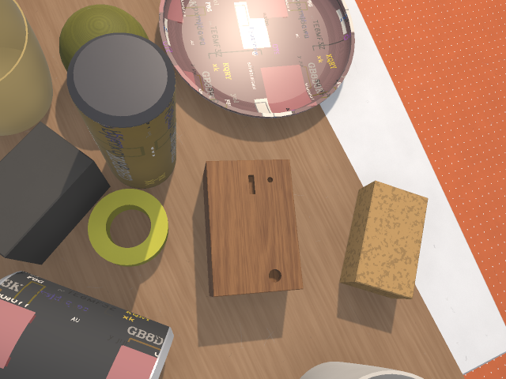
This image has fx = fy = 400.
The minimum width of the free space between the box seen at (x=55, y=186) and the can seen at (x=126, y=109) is 0.8 centimeters.
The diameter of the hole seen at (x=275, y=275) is 0.9 centimeters.
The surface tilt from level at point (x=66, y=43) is 51°.
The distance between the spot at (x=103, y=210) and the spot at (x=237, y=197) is 9.8 centimeters.
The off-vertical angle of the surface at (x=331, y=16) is 61°.
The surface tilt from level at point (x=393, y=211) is 0°.
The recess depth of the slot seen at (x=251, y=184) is 0.5 centimeters.
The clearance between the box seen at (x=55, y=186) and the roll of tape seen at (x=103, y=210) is 0.6 centimeters.
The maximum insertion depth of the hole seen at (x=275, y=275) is 0.7 centimeters.
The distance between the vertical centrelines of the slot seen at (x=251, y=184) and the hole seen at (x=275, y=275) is 6.8 centimeters.
